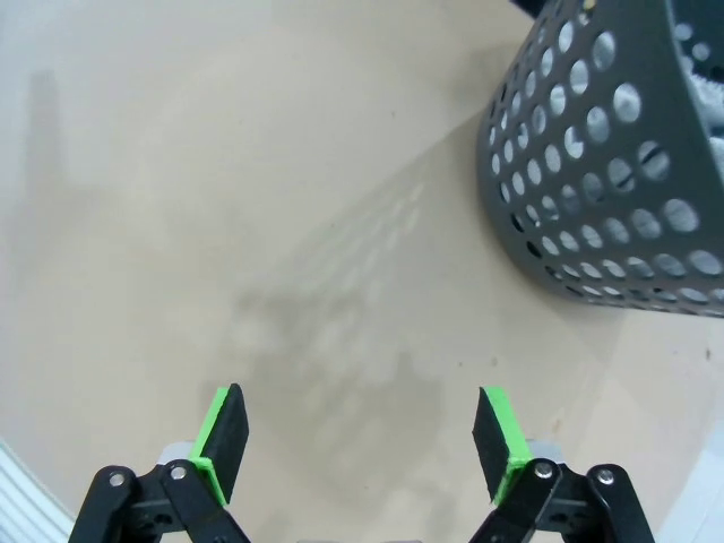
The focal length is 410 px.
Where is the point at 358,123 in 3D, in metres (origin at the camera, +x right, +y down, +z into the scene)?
(-0.003, -0.110, 0.274)

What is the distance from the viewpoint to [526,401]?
27.4 cm

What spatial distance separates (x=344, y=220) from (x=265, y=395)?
0.403ft

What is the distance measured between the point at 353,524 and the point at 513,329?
0.176 metres

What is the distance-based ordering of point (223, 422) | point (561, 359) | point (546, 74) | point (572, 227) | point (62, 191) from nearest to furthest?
point (223, 422)
point (546, 74)
point (572, 227)
point (62, 191)
point (561, 359)

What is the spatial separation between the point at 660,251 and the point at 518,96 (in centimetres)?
11.4

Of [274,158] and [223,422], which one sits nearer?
[223,422]

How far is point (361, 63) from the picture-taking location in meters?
0.280

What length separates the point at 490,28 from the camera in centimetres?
30.6

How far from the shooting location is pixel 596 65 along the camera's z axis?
124 millimetres

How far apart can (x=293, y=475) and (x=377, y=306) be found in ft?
0.407

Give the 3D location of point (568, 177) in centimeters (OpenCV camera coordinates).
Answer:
(9.5, -4.8, 17.0)

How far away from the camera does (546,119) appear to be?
0.172 metres

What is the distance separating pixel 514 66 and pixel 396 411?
231 mm

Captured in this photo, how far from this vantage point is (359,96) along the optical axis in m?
0.276

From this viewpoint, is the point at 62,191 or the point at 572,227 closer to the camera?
the point at 572,227

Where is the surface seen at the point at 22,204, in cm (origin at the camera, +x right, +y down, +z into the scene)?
(-25.4, -5.7, 22.5)

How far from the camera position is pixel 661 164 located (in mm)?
112

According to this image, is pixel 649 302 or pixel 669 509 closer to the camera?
pixel 649 302

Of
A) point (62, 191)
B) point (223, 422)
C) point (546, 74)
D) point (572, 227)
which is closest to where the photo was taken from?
point (223, 422)

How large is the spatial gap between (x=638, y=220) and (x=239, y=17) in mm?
307

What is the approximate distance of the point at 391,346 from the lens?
0.261m

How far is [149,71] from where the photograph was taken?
25.2cm
